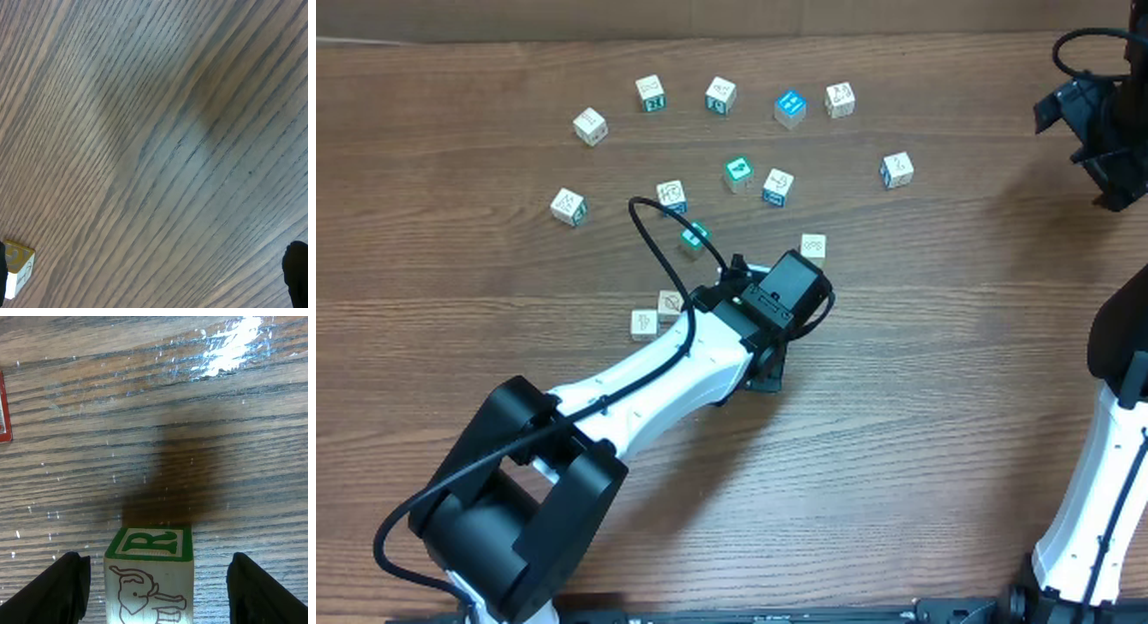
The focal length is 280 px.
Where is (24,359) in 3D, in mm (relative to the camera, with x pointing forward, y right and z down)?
(111, -53, -45)

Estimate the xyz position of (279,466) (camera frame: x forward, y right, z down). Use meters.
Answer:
(0.108, 0.048, -0.001)

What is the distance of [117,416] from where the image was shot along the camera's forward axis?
11.1cm

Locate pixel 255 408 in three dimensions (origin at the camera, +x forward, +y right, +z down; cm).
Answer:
(10.5, 3.8, -2.3)

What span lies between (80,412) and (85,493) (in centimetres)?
3.4

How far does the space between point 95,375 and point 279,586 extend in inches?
3.74

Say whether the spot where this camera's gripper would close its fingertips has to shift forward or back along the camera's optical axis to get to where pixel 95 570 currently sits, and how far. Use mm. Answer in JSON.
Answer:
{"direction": "forward", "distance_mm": 29}

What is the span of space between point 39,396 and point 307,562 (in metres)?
0.129

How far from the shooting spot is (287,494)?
0.359 ft

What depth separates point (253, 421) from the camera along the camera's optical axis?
0.348ft

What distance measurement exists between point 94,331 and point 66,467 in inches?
2.19

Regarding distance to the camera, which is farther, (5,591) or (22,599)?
(5,591)

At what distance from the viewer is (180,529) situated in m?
0.113

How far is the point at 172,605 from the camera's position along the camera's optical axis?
0.088m

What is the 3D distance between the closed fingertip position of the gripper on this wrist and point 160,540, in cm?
1.2

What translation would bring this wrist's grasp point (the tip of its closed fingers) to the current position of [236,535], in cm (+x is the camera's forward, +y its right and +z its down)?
(1.9, 3.7, -0.7)

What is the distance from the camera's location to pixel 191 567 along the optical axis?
0.086m

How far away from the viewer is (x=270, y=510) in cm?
11.1

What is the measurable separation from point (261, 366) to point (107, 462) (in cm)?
6.9

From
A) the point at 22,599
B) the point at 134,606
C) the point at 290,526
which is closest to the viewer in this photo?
the point at 22,599

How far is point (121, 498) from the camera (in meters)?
0.117

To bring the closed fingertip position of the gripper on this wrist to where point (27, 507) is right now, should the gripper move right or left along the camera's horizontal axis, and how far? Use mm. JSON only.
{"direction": "left", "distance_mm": 54}

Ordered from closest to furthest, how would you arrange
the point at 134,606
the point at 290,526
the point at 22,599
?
the point at 22,599 < the point at 134,606 < the point at 290,526

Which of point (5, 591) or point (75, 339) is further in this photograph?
point (5, 591)

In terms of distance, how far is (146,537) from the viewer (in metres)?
0.104

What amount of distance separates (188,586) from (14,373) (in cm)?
10.6
